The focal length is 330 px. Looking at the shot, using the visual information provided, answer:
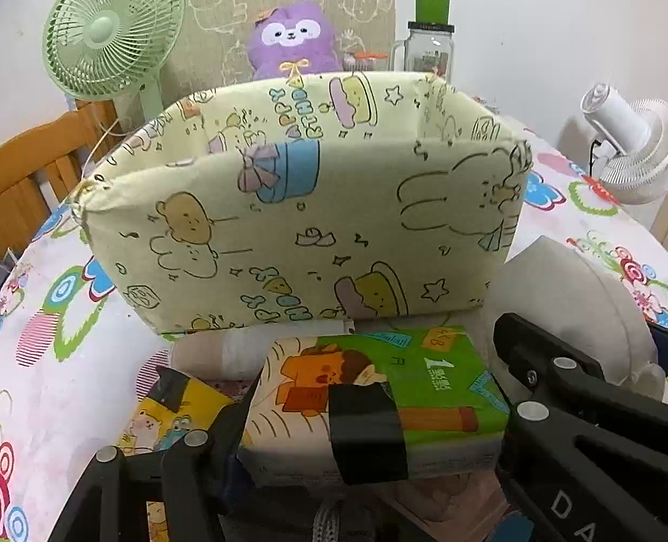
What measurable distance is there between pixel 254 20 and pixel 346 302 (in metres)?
0.524

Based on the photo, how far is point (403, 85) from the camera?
211 mm

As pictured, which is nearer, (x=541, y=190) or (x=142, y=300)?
(x=142, y=300)

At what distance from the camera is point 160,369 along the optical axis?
0.439ft

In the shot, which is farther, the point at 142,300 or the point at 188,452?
the point at 142,300

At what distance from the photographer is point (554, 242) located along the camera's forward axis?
0.110m

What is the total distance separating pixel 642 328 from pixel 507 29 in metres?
0.682

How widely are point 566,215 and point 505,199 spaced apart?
177 mm

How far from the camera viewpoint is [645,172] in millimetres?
414

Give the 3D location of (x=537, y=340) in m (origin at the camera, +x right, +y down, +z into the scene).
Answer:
(0.065, 0.022, 0.090)

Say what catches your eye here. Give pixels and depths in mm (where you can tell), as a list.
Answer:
- green tissue pack (372, 396): 83 mm
- yellow pack (173, 418): 113 mm
- pale yellow fabric bin (307, 202): 114 mm
- white fan (635, 142): 431 mm
- glass jar (428, 46)
- green fan (107, 30)

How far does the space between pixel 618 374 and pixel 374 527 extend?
94 mm

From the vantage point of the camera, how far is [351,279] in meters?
0.143

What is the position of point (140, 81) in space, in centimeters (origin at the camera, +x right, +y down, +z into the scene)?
(-27.2, -25.7, 34.0)

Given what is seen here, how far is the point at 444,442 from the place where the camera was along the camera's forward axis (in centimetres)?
6.8

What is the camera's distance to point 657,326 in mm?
81

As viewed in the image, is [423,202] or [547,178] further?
[547,178]

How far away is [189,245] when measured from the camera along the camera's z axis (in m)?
0.124
